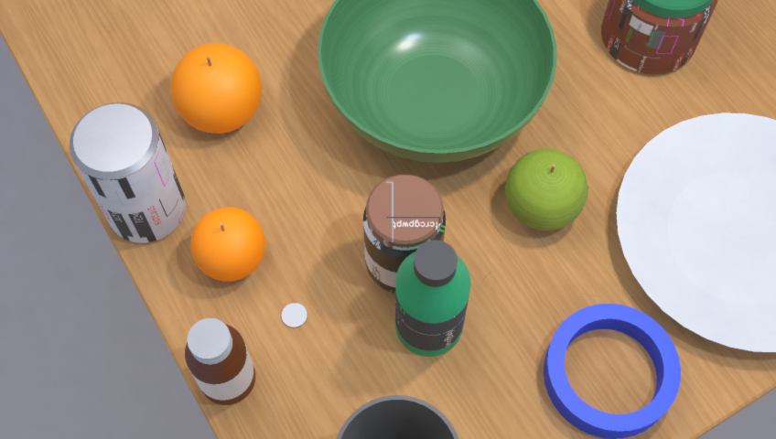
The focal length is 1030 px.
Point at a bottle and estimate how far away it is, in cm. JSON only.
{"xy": [431, 299], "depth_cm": 72.3}
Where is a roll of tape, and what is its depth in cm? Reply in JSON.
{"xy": [637, 331], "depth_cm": 80.7}
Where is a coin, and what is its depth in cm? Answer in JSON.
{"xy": [294, 315], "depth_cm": 82.7}
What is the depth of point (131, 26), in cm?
95.2
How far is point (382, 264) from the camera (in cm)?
78.8
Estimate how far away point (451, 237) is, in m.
0.859
